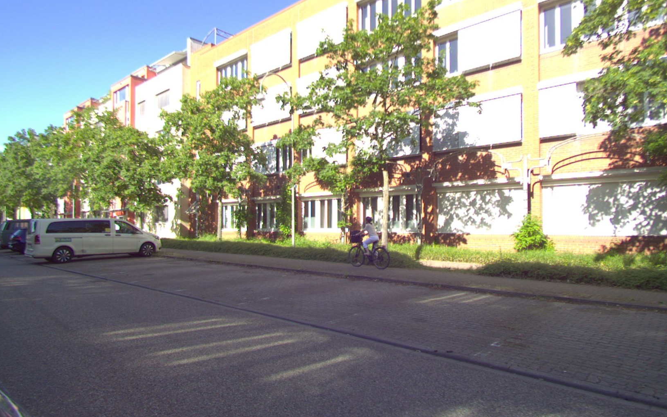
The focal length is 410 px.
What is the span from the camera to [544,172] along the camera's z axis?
15.8 meters

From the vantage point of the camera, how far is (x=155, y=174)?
26928mm

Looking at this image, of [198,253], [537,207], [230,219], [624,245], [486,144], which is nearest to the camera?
[624,245]

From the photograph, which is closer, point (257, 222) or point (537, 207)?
point (537, 207)

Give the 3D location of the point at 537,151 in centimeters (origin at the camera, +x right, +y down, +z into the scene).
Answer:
(801, -216, 1582)

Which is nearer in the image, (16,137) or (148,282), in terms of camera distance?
(148,282)

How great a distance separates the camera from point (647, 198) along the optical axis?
540 inches

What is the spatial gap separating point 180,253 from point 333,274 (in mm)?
12545

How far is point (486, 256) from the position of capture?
15.7 metres

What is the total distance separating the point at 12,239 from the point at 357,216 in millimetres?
18953

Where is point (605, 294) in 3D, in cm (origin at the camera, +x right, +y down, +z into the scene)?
(561, 173, 825)

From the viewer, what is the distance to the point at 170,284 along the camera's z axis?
11055 millimetres

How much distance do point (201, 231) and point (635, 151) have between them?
26632mm

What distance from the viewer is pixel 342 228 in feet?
69.5

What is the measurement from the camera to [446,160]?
722 inches

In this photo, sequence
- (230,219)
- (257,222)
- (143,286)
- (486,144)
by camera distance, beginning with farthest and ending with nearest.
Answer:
(230,219)
(257,222)
(486,144)
(143,286)

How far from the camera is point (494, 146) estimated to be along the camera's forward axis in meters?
17.2

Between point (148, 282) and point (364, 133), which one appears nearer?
point (148, 282)

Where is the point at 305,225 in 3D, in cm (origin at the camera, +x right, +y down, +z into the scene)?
(-173, 103, 2516)

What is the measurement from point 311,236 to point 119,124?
21918mm

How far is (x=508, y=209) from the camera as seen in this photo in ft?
55.3

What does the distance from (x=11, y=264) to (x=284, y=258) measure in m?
11.7

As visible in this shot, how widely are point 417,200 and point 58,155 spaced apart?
1189 inches
